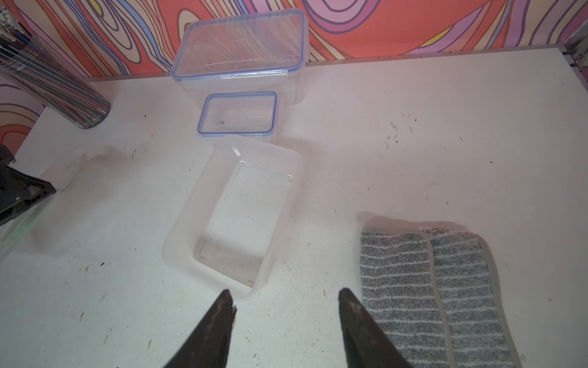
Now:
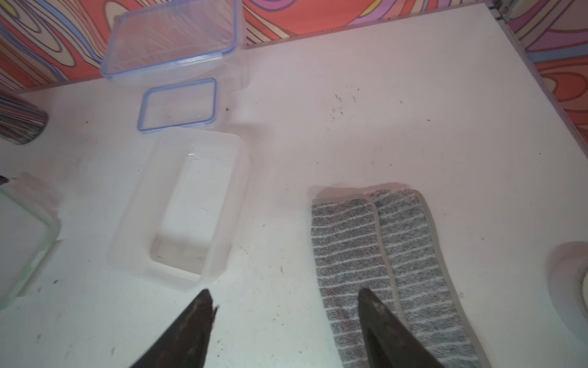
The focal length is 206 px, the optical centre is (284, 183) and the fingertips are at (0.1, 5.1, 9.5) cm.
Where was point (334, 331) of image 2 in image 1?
out of view
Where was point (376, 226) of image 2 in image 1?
[430, 266]
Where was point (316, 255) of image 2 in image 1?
[365, 285]
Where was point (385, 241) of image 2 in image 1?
[439, 283]
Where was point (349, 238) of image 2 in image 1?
[400, 273]
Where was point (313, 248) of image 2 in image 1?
[361, 277]
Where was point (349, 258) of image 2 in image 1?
[399, 294]
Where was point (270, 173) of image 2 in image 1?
[319, 192]
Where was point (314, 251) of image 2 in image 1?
[362, 281]
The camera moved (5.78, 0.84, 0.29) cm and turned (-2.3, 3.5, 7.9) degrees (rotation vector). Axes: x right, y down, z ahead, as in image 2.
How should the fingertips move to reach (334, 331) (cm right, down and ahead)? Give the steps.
Same point in image 1: out of view, so can't triangulate
Depth by eye ≈ 23.5 cm
Right of the camera ≈ 5.8 cm
Down from the camera ≈ 15.7 cm
From the fingertips = (right, down, depth) − fingertips = (5.8, 15.7, 23.5) − (0.1, 5.1, 9.5) = (5.7, 10.6, 14.0) cm
Is that point where the fingertips would close? no
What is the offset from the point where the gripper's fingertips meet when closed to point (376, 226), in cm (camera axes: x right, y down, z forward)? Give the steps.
Same point in image 1: (430, 266)
Lens distortion: small
Without the rotation = (430, 266) rotated by (2.3, -3.5, -7.9) degrees = (419, 235)
Parallax in x = 419 − 376 = 43 px
Pixels from centre = 419 − 284 = 135 px
Depth = (focal length × move right − pixels from centre × move ahead) ÷ parallax = (206 × 5.78 − 135 × 0.29) ÷ 43 = (1190.68 − 39.15) ÷ 43 = 1151.53 ÷ 43 = 26.8 cm
Right of the camera ≈ 11.9 cm
Down from the camera ≈ 5.2 cm
From the fingertips = (right, down, depth) − fingertips = (11.9, 5.2, 26.8) − (0.1, 5.1, 9.5) = (11.8, 0.1, 17.3) cm
Is that point where the fingertips would close? no
